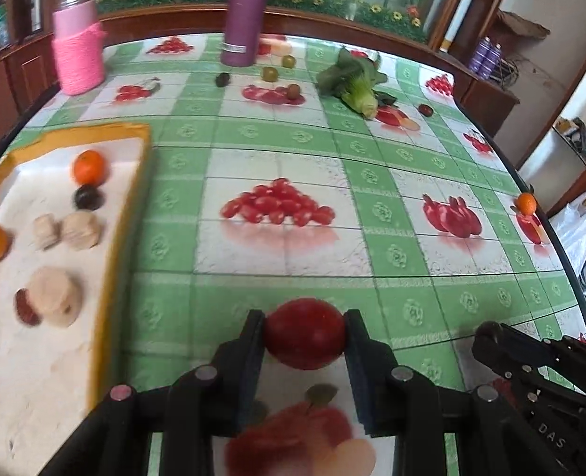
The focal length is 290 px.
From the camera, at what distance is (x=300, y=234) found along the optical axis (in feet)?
0.76

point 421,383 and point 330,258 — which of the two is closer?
point 421,383

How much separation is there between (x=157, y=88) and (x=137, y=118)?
0.08 m

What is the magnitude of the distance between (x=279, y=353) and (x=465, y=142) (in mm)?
494

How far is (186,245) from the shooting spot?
0.669ft

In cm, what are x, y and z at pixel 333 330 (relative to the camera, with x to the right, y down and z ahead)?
(1.4, 3.4, 10.1)

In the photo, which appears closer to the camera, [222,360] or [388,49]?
[222,360]

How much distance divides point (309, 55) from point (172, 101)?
299 mm

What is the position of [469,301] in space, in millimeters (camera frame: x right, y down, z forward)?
(160, 58, 223)

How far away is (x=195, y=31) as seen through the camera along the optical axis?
35.54 inches

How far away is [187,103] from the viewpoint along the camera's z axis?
317 millimetres

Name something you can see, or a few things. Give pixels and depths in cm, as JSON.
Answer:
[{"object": "purple flask", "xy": [247, 5], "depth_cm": 32.9}, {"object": "tablecloth", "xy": [288, 140], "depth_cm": 30.3}, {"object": "yellow tray", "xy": [125, 220], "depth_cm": 15.8}, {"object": "red fruit", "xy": [306, 334], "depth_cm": 9.9}, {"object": "leafy green vegetable", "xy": [353, 81], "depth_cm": 36.0}]

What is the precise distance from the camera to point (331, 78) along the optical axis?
36.8 cm

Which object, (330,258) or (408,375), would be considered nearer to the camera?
(408,375)

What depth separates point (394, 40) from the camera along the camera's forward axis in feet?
3.34

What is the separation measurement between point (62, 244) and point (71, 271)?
0.03m

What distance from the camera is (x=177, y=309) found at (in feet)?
0.57

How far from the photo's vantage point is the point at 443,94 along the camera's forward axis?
0.53 meters
